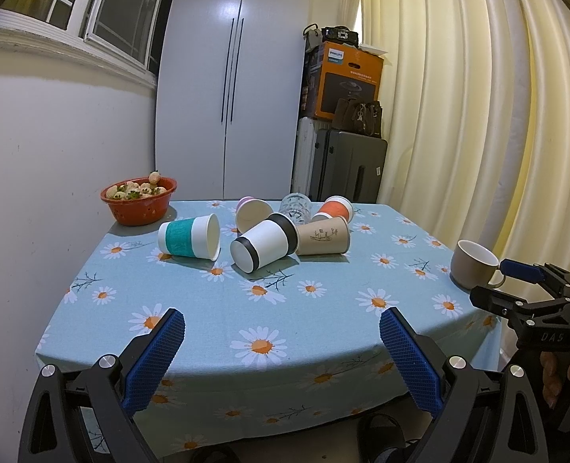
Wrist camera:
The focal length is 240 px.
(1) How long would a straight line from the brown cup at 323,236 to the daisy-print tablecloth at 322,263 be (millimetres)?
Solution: 47 millimeters.
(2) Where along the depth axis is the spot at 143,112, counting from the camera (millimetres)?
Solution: 1216 millimeters.
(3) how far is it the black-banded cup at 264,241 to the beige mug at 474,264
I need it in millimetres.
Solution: 374 millimeters.
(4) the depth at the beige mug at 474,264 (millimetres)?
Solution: 341 millimeters.
